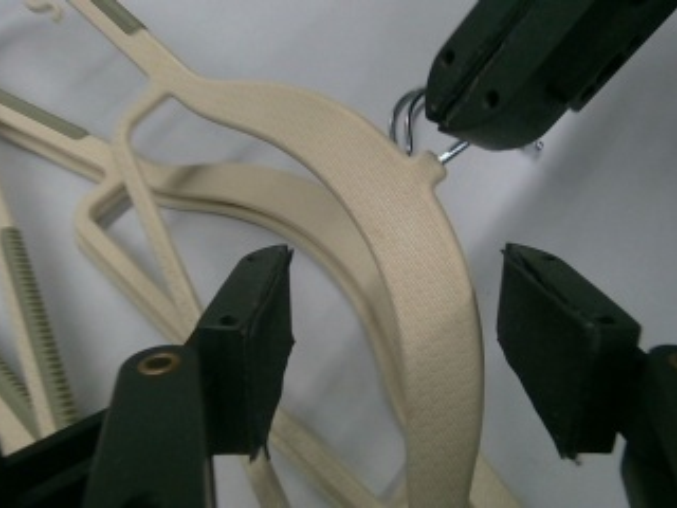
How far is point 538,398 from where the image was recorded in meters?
0.083

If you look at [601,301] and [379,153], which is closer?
[601,301]

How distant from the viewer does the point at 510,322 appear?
92 mm

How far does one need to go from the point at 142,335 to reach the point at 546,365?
12.6 centimetres

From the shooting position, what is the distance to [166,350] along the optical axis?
0.232 feet

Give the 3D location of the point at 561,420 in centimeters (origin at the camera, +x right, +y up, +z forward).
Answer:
(3.7, -2.8, 7.5)

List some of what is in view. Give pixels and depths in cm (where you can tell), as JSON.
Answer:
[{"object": "metal hook", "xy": [411, 119], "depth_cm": 18.3}, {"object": "top hanger", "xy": [398, 255]}]

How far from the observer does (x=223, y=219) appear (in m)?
0.170

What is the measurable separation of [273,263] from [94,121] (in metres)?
0.146

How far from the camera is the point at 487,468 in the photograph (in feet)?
0.419

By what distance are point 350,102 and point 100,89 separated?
0.358 feet

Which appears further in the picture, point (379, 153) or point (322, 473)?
point (322, 473)

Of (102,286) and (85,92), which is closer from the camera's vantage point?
(102,286)

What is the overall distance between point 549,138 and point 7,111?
0.719 feet

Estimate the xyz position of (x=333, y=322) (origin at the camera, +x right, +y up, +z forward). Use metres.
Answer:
(-0.002, -0.022, 0.151)

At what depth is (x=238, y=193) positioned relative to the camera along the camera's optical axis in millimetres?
171

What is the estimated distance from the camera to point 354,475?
131mm

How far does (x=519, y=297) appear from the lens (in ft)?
0.291
